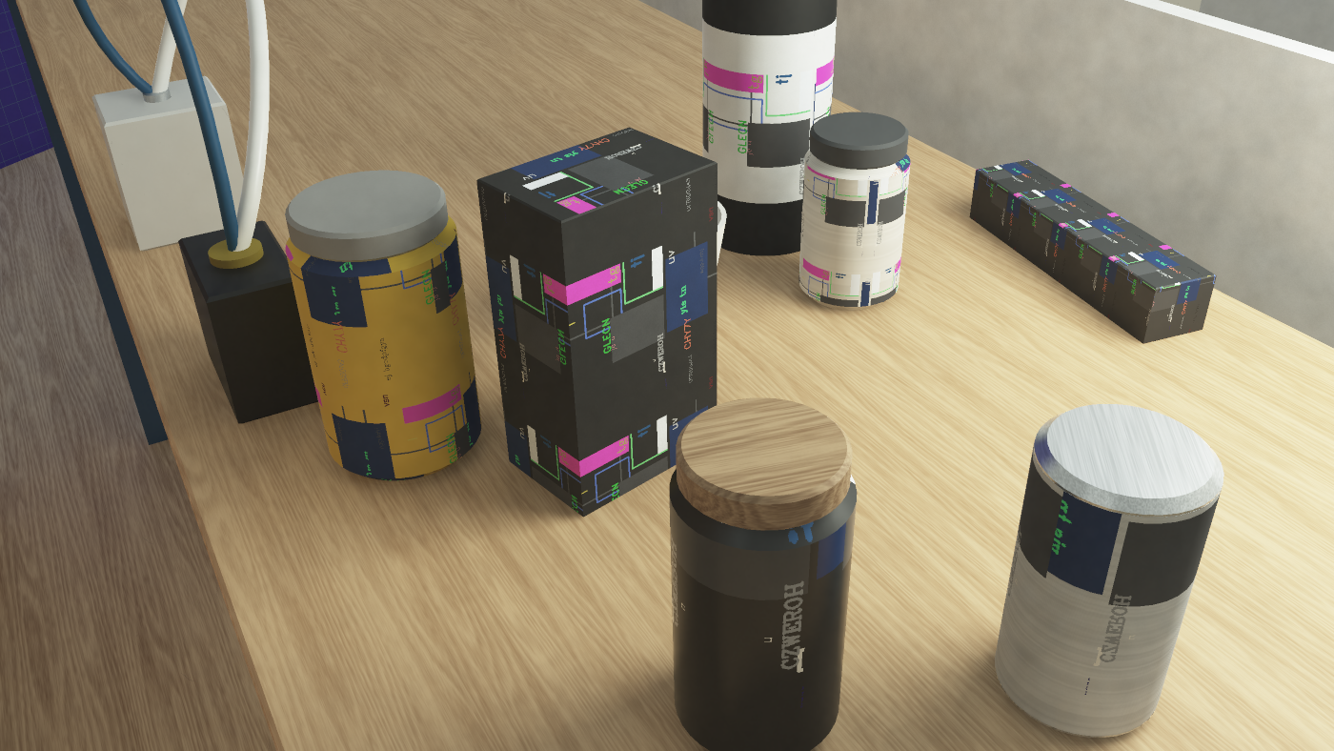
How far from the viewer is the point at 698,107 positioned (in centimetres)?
108.0

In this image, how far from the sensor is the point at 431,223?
1.854 ft

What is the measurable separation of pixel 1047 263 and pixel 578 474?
15.27 inches

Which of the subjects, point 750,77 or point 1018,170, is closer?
point 750,77

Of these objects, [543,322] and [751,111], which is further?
[751,111]

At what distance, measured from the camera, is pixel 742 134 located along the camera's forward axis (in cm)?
78.8

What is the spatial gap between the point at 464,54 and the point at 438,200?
698 millimetres

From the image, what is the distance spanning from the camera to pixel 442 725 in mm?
488

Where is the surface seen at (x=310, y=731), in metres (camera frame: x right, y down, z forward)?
(-0.146, 0.146, 0.487)

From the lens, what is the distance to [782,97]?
2.526 feet

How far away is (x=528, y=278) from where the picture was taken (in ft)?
1.79

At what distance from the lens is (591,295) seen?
0.54 meters

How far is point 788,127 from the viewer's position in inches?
30.79

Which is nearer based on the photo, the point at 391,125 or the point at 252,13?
the point at 252,13

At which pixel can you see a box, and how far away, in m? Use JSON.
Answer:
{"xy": [1093, 252], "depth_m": 0.750}

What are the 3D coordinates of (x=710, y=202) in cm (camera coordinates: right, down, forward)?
(2.1, -8.3, 56.7)

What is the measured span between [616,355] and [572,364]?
27 mm

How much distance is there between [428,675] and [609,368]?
0.530ft
